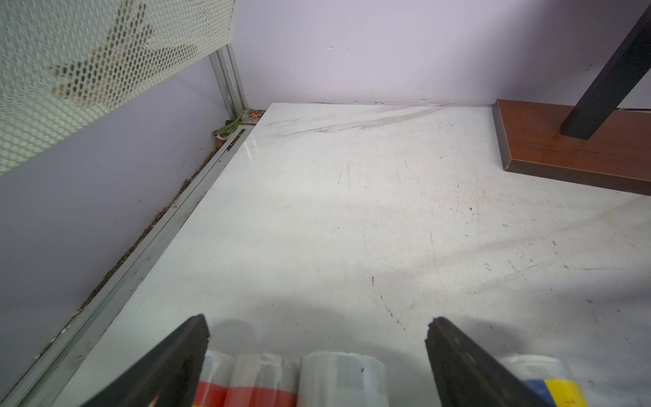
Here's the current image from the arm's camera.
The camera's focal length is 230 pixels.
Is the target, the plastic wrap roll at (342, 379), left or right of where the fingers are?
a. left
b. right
b
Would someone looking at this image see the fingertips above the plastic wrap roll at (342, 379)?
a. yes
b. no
a
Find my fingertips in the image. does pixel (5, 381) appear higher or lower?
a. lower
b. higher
a
